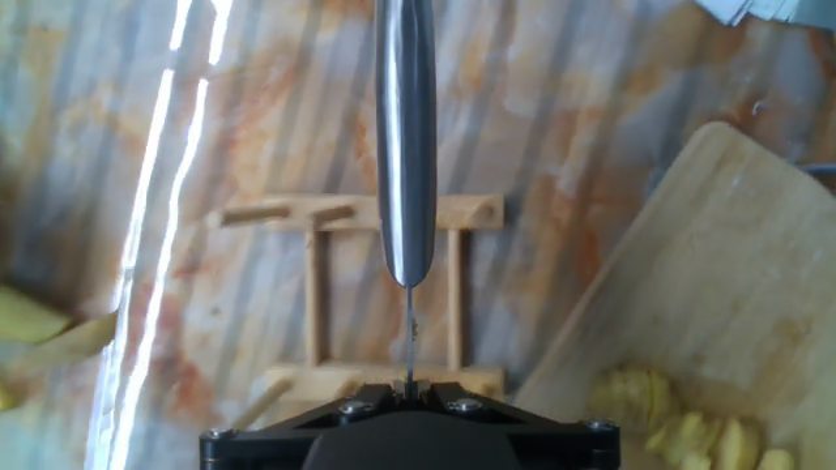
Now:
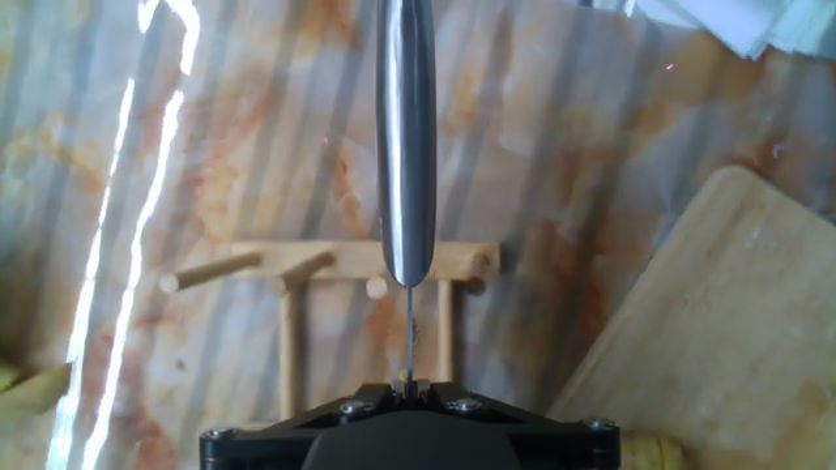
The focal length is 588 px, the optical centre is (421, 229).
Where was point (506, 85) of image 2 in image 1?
[510, 54]
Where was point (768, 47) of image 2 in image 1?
[747, 14]
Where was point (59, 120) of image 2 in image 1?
[107, 90]
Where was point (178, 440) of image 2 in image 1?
[213, 382]
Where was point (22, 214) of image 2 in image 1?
[75, 174]
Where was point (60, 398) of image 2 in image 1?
[107, 344]
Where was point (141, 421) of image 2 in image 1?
[180, 363]
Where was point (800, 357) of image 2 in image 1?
[778, 295]
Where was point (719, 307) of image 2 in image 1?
[703, 250]
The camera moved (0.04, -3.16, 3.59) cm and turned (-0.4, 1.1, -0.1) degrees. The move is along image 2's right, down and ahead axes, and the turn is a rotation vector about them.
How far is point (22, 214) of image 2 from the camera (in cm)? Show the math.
In image 1: (75, 174)
Lens distortion: small
Without the rotation = (75, 174) rotated by (0.4, -1.1, 0.1) degrees = (59, 169)
Parallax in y = 169 - 214 = -45 px
Pixels from centre = 169 - 229 = -60 px
Depth = (focal length × move down - pixels from centre × move ahead) / parallax = (588 × (-3.16) - (-60) × 3.59) / (-45) = (-1858.08 - (-215.4)) / (-45) = -1642.68 / (-45) = 36.5 cm
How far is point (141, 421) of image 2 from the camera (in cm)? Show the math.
In image 1: (180, 363)
Lens distortion: small
Without the rotation = (180, 363) rotated by (0.4, -1.1, 0.1) degrees = (167, 359)
Parallax in y = 359 - 421 = -62 px
Pixels from centre = 359 - 229 = 130 px
Depth = (focal length × move down - pixels from centre × move ahead) / parallax = (588 × (-3.16) - 130 × 3.59) / (-62) = (-1858.08 - 466.7) / (-62) = -2324.78 / (-62) = 37.5 cm
